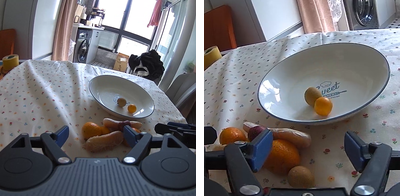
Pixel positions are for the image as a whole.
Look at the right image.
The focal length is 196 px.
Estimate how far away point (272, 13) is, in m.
1.10
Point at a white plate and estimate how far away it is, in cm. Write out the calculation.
Location: (367, 60)
Endpoints: (257, 98), (390, 70)
Apparent size = sqrt((390 - 257)^2 + (98 - 70)^2) = 136 px
True size: about 19.8 cm
Depth = focal length * true size / apparent size = 196 * 19.8 / 136 = 28.5 cm
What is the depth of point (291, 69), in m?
0.37
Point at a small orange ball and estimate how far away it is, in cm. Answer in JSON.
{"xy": [323, 106], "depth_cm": 25.2}
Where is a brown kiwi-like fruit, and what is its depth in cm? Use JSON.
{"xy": [301, 177], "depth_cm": 18.3}
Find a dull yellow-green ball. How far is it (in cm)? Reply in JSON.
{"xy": [312, 95], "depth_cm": 27.0}
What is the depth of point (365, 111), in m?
0.26
